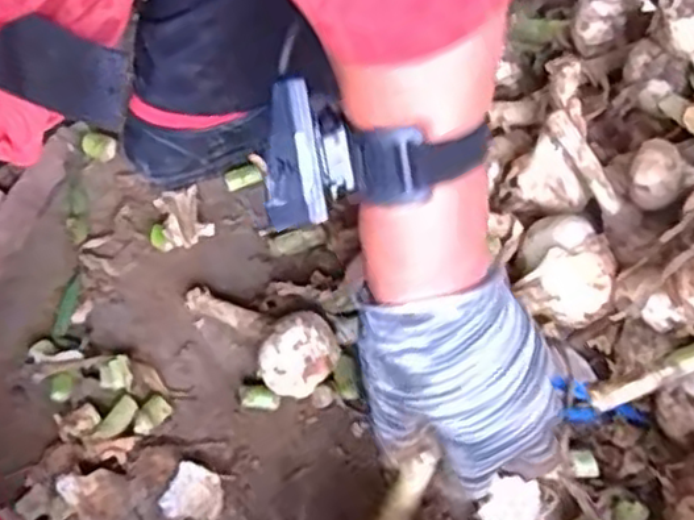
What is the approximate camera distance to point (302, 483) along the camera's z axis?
1.687 feet

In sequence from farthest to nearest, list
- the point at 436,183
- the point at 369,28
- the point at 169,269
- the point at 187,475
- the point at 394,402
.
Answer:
the point at 169,269 → the point at 187,475 → the point at 394,402 → the point at 436,183 → the point at 369,28

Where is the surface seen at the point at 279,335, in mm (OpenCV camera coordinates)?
(-41, 45, 523)

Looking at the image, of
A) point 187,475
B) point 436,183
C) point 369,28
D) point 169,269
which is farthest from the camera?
point 169,269

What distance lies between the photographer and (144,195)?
0.665 m

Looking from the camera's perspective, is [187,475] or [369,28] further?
[187,475]

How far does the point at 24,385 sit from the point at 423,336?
301 millimetres

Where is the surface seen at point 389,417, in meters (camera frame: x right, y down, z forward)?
(0.021, 0.080, 0.440)

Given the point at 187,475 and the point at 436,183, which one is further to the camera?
the point at 187,475

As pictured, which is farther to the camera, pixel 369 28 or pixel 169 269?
pixel 169 269

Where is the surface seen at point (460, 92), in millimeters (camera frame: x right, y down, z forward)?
(48, -71, 359)

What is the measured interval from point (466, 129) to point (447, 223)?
43 mm

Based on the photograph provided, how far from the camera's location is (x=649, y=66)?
549 millimetres

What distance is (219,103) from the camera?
593mm

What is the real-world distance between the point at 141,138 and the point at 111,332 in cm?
14.4

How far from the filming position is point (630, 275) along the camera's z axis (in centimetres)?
49.0

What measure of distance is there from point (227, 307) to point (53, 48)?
0.987ft

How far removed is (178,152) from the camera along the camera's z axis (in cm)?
63.0

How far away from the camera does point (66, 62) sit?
30.3cm

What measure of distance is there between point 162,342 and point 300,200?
23.3cm

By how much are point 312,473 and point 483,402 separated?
0.471ft

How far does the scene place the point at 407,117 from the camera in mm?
356

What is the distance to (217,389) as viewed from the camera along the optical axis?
564 mm
